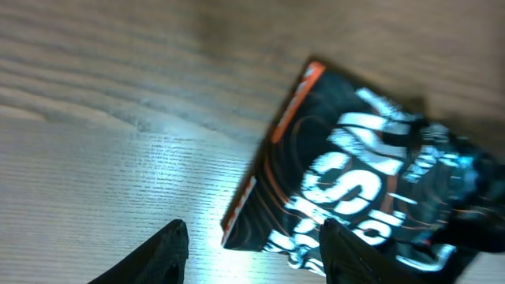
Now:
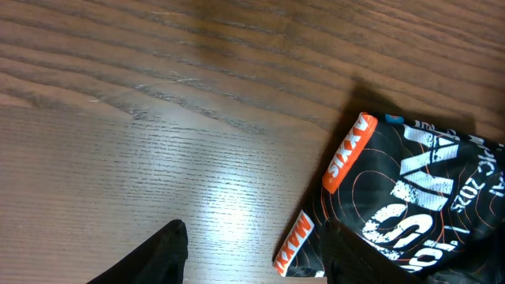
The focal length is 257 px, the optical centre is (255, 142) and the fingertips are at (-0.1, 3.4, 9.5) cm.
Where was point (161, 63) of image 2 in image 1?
[165, 80]
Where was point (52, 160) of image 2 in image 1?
[62, 170]
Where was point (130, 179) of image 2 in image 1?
[134, 187]
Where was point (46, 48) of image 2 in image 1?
[61, 68]
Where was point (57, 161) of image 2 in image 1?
[66, 171]
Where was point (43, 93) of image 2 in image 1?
[55, 108]
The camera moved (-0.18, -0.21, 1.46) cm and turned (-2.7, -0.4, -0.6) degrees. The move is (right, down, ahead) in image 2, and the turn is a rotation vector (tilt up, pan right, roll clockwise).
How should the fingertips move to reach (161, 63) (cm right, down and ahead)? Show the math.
Match in image 1: (165, 80)
Lens distortion: small
Without the rotation = (165, 80) rotated by (2.7, 0.4, 0.6) degrees = (167, 66)
Shift in x = 167 - 161 = 6 px, too small to triangulate
Estimated depth ~ 16.3 cm
Right of the camera = (x - centre x) * depth / focal length = (161 - 255) * 16.3 / 257 = -6.0 cm
Down from the camera = (y - centre y) * depth / focal length = (63 - 142) * 16.3 / 257 = -5.0 cm
From the fingertips = (right, down, depth) - fingertips = (-6.0, -5.0, 16.3) - (-0.1, 3.4, 9.5) = (-5.9, -8.4, 6.8) cm
Would the fingertips close on that exact spot? no
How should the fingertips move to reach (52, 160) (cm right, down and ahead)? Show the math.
Match in image 1: (62, 170)
Lens distortion: small
Without the rotation = (62, 170) rotated by (2.7, 0.4, 0.6) degrees = (65, 156)
Shift in x = 65 - 52 = 13 px
Pixels from centre = 65 - 255 = -190 px
Depth = (focal length * move right - pixels from centre * move ahead) / shift = (257 * (-0.18) - (-190) * 1.46) / 13 = (-46.26 - (-277.4)) / 13 = 231.14 / 13 = 17.8 cm
Right of the camera = (x - centre x) * depth / focal length = (52 - 255) * 17.8 / 257 = -14.1 cm
Down from the camera = (y - centre y) * depth / focal length = (160 - 142) * 17.8 / 257 = 1.2 cm
From the fingertips = (right, down, depth) - fingertips = (-14.1, 1.2, 17.8) - (-0.1, 3.4, 9.5) = (-14.0, -2.2, 8.3) cm
Would the fingertips close on that exact spot? no
